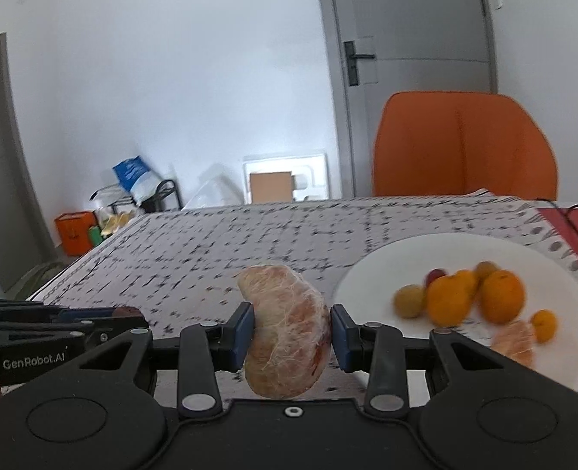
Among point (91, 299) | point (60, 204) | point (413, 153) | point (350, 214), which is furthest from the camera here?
point (60, 204)

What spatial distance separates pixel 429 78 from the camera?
135.3 cm

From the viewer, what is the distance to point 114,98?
5.722ft

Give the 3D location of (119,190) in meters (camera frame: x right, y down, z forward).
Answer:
(-1.102, -0.285, 1.868)

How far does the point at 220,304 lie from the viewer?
293 millimetres

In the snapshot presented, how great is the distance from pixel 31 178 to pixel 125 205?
1185 millimetres

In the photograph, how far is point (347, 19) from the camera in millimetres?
1307

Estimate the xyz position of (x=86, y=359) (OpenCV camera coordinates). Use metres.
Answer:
(-0.053, 0.033, 0.068)

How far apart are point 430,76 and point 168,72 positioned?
56.63 inches

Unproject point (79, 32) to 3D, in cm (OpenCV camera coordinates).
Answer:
(-146.7, -140.7, 154.9)

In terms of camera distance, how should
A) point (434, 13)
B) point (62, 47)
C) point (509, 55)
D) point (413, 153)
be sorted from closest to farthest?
point (413, 153) → point (509, 55) → point (434, 13) → point (62, 47)

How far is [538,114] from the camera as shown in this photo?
94.2cm

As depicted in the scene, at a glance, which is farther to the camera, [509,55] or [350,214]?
[509,55]

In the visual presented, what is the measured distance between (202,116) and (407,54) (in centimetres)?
116.4

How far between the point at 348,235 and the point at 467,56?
1.495 m

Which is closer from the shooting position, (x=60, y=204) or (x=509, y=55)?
(x=509, y=55)

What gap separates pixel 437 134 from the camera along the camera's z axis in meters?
0.655

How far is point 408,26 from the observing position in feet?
4.129

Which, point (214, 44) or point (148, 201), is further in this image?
point (148, 201)

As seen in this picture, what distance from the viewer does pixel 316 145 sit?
5.433 ft

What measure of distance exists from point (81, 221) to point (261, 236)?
7.214ft

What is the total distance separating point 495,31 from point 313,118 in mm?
1101

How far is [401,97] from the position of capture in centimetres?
66.0
